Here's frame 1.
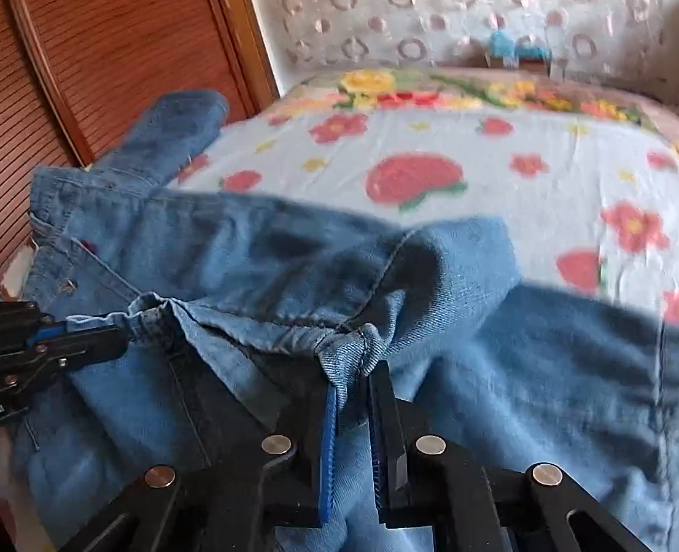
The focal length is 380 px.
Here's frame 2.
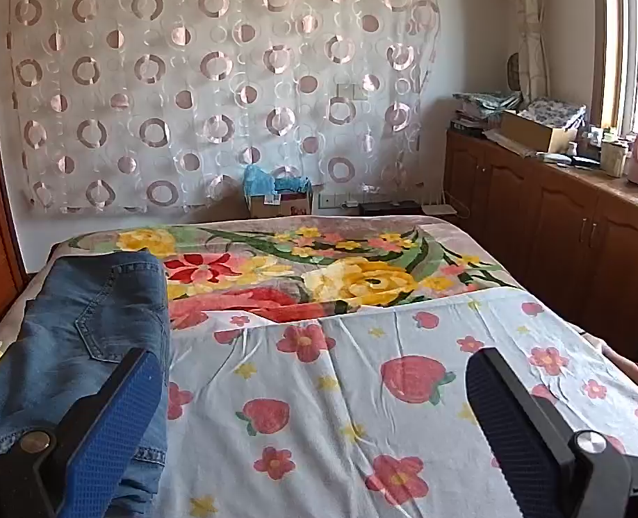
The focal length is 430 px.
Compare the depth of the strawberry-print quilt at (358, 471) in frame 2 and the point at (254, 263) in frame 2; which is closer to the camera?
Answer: The strawberry-print quilt at (358, 471) in frame 2 is closer to the camera.
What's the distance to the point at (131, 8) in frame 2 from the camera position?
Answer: 162.7 centimeters, roughly.
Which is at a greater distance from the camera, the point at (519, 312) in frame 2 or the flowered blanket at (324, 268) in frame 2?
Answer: The flowered blanket at (324, 268) in frame 2, I'd say.
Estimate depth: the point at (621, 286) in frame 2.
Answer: It's 129.9 centimeters away.
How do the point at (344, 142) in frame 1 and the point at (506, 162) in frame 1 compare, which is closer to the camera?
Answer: The point at (506, 162) in frame 1 is nearer.
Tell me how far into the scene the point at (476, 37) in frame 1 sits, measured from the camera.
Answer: 168.6 centimeters.
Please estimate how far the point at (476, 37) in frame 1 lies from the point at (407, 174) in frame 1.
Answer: They're about 180.0 centimeters apart.
